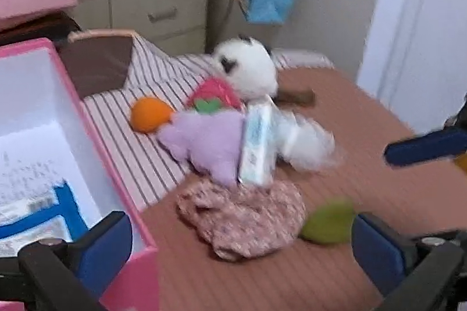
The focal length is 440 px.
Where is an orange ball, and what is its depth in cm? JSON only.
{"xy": [149, 113], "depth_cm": 46.2}
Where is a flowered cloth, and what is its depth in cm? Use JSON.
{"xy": [242, 217], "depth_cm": 34.3}
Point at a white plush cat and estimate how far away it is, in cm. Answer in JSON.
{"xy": [246, 66], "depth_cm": 51.7}
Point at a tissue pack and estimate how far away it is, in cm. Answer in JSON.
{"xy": [257, 143], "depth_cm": 40.5}
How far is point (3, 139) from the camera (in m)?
0.44
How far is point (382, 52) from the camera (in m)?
0.94
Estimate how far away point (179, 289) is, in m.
0.33
